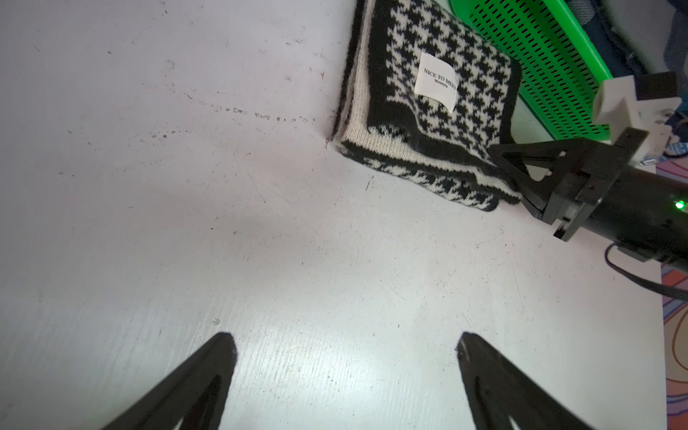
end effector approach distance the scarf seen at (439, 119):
0.185 m
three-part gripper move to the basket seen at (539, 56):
right by 0.246 m, up by 0.116 m, forward by 0.290 m
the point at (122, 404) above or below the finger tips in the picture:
below
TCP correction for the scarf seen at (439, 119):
right by 0.093 m, up by 0.057 m
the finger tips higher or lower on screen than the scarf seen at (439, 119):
lower
